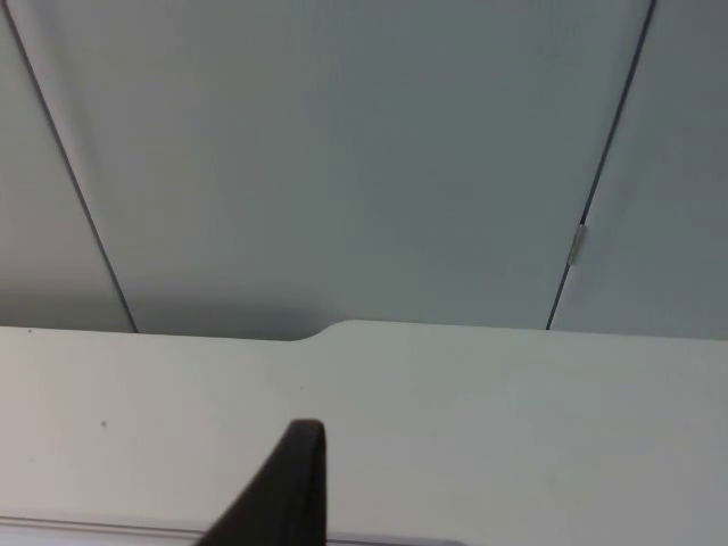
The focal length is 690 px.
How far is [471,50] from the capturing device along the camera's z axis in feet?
1.493

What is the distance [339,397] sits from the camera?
61.0 cm

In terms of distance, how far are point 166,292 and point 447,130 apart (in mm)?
328

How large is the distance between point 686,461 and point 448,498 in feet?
0.645

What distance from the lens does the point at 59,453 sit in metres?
0.574

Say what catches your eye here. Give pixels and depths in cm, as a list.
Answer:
- grey partition wall (342, 159): 53.4 cm

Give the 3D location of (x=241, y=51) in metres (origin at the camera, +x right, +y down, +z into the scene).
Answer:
(-0.082, -0.163, 0.472)

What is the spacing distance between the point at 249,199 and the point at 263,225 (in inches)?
1.19

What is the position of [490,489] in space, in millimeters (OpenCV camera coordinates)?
(100, 155, 546)

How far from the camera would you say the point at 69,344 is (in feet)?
2.154

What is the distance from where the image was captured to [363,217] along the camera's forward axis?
0.578 metres

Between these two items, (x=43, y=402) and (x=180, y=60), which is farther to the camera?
(x=43, y=402)

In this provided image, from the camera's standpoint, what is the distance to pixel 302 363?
2.091 ft

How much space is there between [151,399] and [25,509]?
0.127 m

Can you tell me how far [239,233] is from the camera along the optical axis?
1.992 feet

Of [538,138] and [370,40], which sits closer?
[370,40]

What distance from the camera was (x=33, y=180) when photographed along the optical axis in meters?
0.581

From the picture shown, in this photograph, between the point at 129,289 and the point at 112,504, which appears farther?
the point at 129,289
